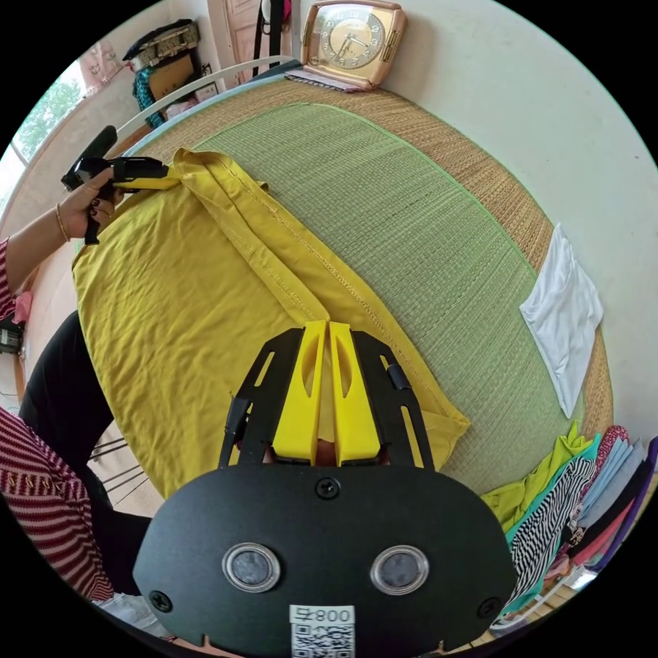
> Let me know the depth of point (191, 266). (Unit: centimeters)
Close to 24.0 centimeters.
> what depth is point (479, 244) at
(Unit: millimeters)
I'd estimate 270 millimeters.
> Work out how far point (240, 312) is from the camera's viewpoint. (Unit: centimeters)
Maybe 23.4 centimeters.
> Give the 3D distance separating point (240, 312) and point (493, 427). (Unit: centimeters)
I'd say 38.5 centimeters.
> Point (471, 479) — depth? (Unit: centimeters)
20.8 centimeters from the camera.
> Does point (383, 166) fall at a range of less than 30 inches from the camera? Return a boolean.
True
